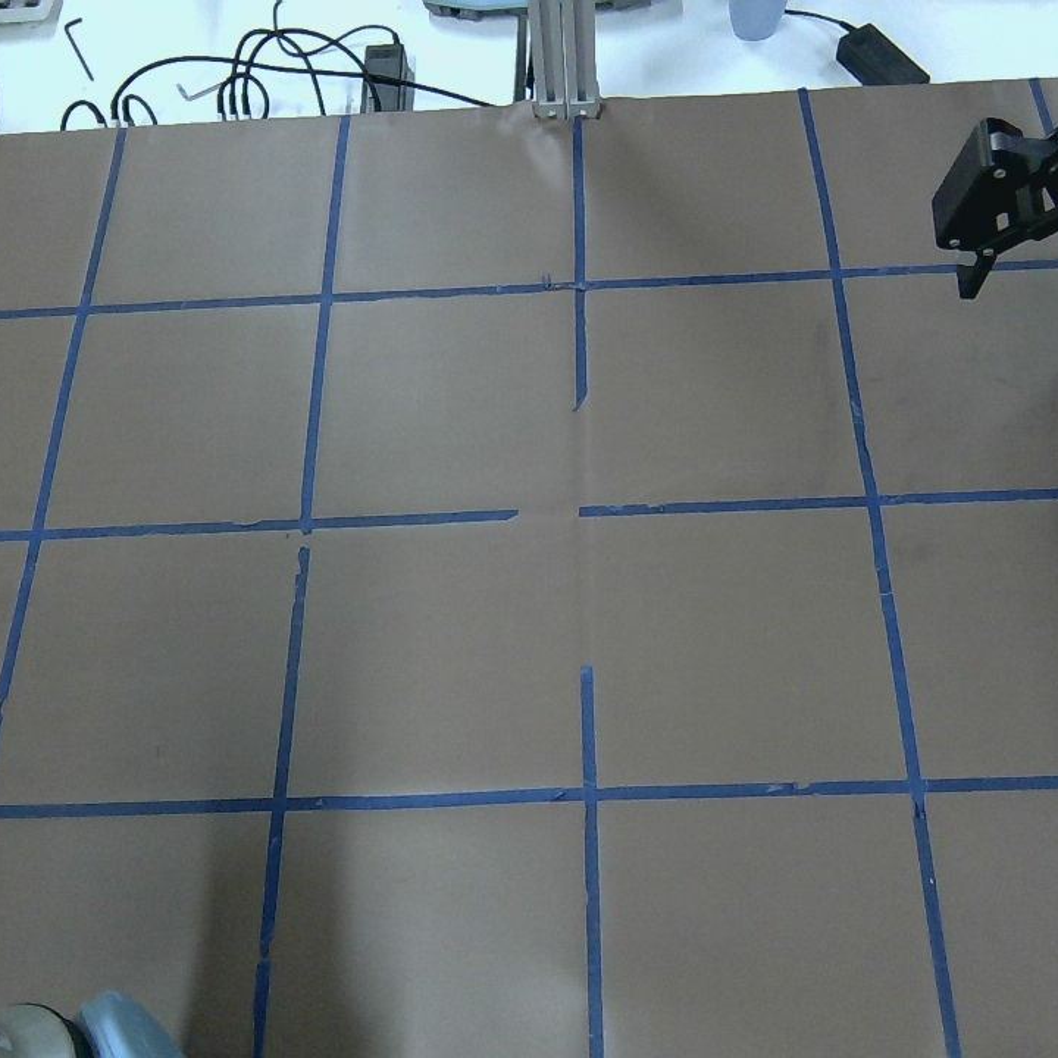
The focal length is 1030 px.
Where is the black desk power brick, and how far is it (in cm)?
(863, 50), 116.6 cm
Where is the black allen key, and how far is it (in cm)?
(74, 22), 129.0 cm
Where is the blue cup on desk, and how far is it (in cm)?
(751, 19), 118.2 cm
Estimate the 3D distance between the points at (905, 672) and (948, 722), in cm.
4.8
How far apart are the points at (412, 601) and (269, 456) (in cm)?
19.6
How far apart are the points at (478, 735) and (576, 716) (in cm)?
7.9
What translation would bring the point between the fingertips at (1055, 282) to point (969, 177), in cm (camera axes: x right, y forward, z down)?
-7.3, -6.9, -3.2
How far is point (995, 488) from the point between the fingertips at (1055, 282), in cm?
36.1
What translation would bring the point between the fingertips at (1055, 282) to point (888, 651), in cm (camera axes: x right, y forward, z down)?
0.2, 28.2, 22.7
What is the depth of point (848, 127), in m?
1.043
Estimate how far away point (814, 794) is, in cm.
77.5
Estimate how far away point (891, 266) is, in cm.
97.2
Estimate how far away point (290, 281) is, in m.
1.005
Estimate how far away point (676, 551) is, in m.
0.864
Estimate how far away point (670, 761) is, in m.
0.796
